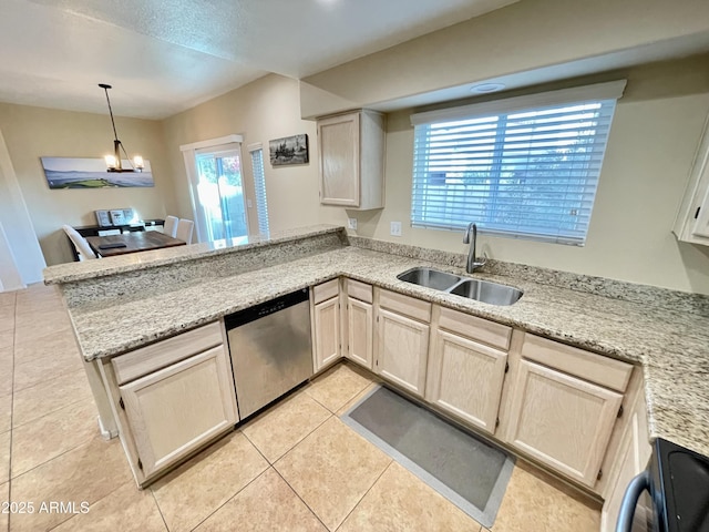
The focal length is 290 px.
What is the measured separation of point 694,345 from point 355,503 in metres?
1.65

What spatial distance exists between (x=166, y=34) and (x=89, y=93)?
348 centimetres

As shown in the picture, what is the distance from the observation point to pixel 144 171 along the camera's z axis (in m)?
5.40

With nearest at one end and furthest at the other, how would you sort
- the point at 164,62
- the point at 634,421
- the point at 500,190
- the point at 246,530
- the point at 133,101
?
the point at 634,421 < the point at 246,530 < the point at 500,190 < the point at 164,62 < the point at 133,101

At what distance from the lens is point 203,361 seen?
1509 mm

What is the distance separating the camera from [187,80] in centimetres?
329

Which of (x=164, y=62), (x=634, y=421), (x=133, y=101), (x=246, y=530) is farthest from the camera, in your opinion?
(x=133, y=101)

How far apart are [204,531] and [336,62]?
2.83 m

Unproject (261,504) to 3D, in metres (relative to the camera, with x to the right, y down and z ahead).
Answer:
(-0.46, 1.18, 1.41)

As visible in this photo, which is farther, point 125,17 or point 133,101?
point 133,101

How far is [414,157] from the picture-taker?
7.31 ft

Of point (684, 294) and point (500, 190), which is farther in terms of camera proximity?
point (500, 190)

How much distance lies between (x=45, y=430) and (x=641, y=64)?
12.9ft

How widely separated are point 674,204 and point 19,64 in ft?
17.5

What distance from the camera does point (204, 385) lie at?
1.55 meters

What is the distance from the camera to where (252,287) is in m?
1.84

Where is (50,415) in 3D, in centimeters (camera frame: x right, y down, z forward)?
(-208, 102, 195)

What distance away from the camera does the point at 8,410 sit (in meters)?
1.97

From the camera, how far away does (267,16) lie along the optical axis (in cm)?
147

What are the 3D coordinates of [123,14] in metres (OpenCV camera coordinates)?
(-1.12, -1.21, 1.38)

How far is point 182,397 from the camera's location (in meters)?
1.47

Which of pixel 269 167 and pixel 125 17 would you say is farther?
pixel 269 167

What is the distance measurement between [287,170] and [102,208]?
4.19m
